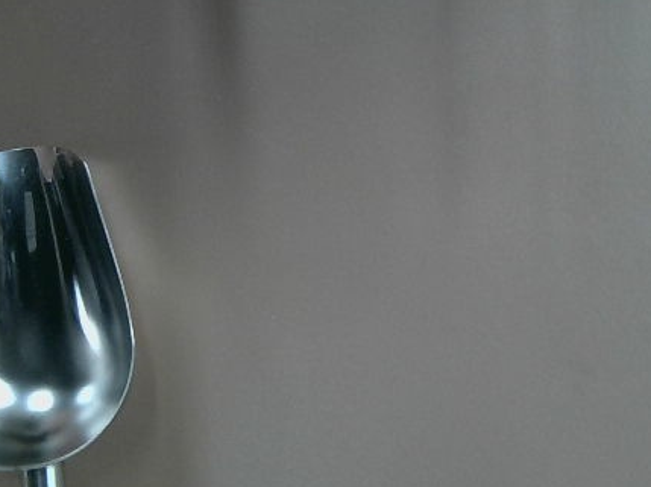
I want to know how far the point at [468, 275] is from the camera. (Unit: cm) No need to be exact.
36 centimetres
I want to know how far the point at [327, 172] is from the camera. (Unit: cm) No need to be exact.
35 centimetres
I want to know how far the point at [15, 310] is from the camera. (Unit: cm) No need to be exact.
33 centimetres
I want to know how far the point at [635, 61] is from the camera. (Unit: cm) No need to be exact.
36 centimetres
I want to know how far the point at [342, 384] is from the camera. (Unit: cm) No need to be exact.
36 centimetres
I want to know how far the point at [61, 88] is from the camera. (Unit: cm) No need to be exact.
35 centimetres
